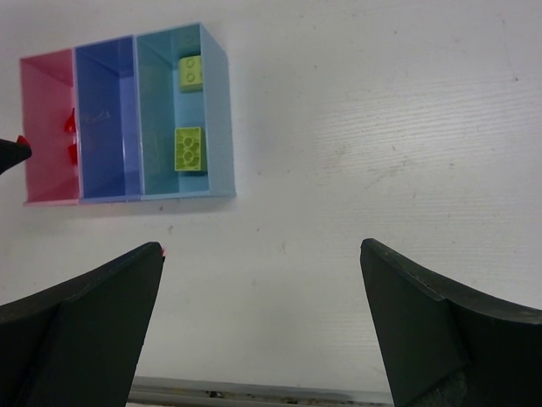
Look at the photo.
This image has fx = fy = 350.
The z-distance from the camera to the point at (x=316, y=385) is 37.3 cm.
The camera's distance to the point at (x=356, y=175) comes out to 36.3 cm.
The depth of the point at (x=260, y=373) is 38.8 cm.
